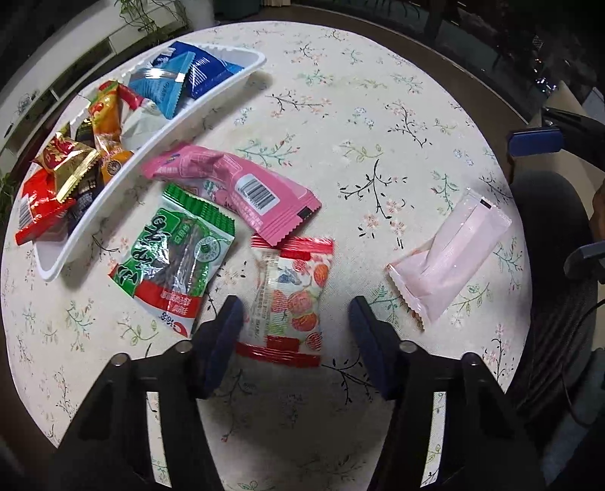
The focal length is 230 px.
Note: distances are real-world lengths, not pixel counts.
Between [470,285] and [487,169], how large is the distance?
142 mm

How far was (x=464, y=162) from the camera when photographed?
0.179 m

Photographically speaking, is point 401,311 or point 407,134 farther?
point 407,134

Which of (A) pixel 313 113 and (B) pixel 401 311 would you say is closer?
(B) pixel 401 311

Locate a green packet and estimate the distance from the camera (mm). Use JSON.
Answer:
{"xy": [178, 249], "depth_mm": 136}

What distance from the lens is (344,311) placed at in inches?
5.39

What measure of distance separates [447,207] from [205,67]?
0.274 meters

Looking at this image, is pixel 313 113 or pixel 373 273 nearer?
pixel 373 273

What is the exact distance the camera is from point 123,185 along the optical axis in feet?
0.503

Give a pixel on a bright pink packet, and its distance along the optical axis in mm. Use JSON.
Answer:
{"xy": [241, 189], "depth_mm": 129}

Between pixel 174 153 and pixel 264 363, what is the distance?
0.163 meters

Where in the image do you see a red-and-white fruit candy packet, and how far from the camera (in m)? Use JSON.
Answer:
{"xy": [287, 298], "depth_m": 0.131}

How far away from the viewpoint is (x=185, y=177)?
0.147 m

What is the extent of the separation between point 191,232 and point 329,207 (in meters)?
0.094

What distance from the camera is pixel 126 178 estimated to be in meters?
0.148

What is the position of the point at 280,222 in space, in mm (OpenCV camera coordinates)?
(-8, -12, 131)

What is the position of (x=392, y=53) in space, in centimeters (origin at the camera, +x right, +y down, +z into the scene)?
(15.2, -29.7, 25.0)

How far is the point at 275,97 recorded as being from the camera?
7.90 inches

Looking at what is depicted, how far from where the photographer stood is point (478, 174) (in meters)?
0.175

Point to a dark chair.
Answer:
[548, 264]

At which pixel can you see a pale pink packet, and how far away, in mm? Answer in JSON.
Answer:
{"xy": [450, 256], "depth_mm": 127}

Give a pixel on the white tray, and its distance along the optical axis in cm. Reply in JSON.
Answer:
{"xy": [113, 189], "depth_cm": 13.7}

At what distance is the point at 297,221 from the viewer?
136 mm
